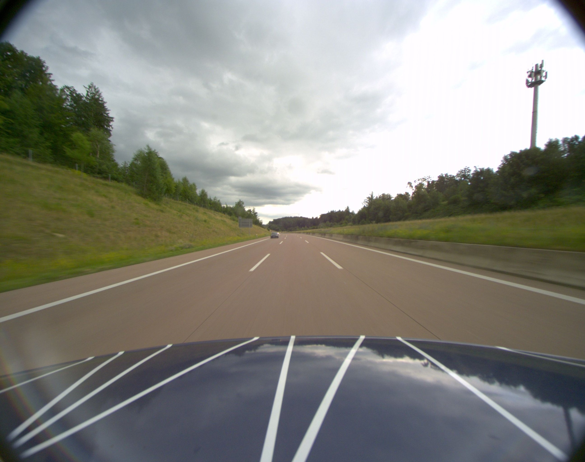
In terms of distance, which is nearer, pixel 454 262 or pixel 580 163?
pixel 454 262

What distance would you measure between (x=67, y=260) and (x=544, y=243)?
20155mm

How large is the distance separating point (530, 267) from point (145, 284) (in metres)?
11.7

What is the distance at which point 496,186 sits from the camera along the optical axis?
146ft

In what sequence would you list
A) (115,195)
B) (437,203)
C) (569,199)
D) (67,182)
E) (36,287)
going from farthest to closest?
(437,203), (569,199), (115,195), (67,182), (36,287)

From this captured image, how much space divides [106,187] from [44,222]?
66.4 ft

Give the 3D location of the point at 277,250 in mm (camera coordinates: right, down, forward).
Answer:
(-1402, 1449, 17548)

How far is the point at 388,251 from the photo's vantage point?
45.4 ft

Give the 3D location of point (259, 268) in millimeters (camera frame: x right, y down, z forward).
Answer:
(-1530, 1581, 9301)

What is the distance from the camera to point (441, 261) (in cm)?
897

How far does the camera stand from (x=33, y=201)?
1559cm

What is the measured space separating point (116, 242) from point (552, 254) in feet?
77.0

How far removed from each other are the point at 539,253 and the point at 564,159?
59866mm

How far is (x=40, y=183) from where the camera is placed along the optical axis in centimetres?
1910

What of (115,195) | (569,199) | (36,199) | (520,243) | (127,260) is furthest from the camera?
(569,199)

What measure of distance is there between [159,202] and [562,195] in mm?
71805

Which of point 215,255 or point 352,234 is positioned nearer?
point 215,255

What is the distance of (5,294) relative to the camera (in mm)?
6120

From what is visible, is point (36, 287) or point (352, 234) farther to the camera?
point (352, 234)

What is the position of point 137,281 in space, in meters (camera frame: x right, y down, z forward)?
(-5.65, 1.74, 7.42)

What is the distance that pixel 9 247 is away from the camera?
34.4 feet

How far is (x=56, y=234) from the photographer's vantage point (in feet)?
44.3

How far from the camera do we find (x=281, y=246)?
21.3m
